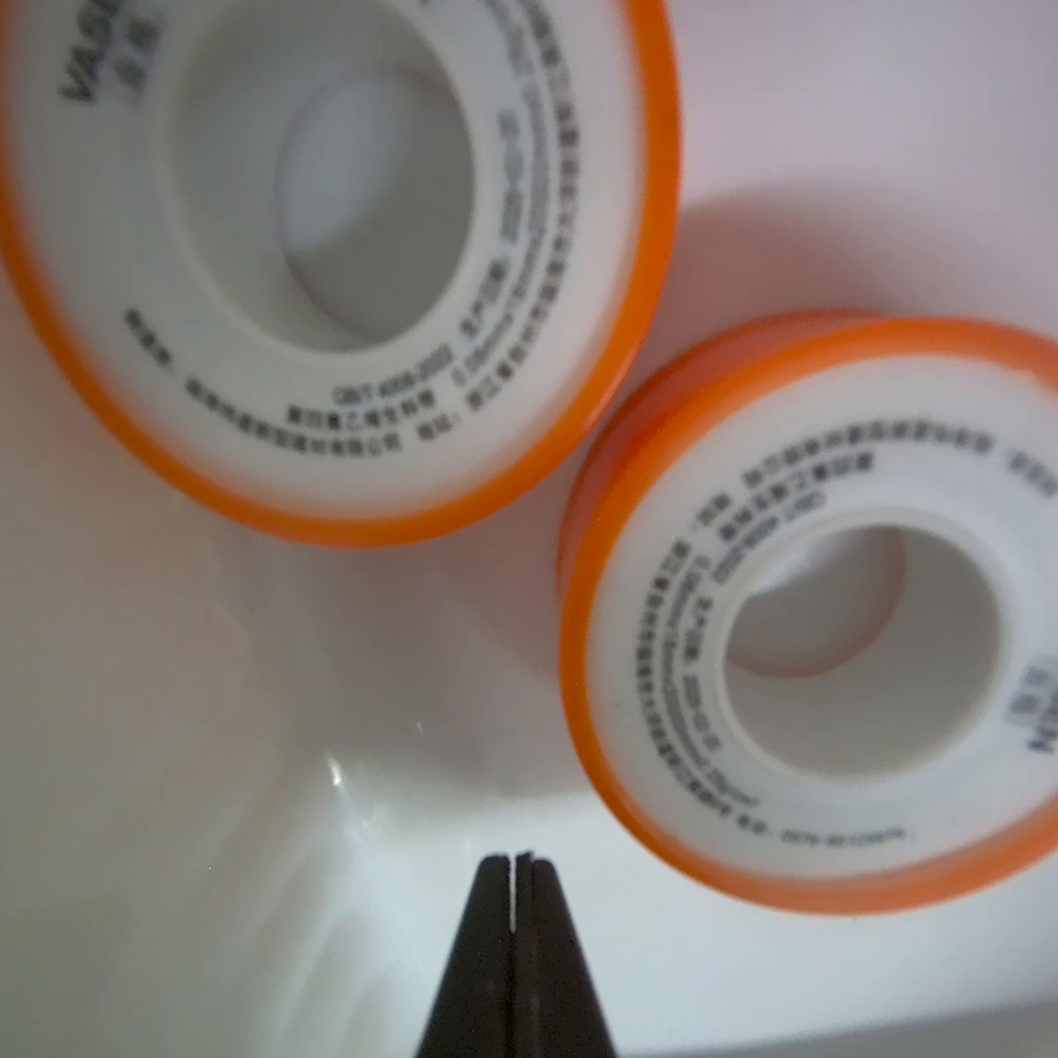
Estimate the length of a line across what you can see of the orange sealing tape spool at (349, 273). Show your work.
True span: about 6.8 cm
Edge pixels: (9, 273), (665, 273)
Span in pixels = 665 - 9 = 656 px
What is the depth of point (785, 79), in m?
0.07
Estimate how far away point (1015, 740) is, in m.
0.07
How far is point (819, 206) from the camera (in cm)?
7.5
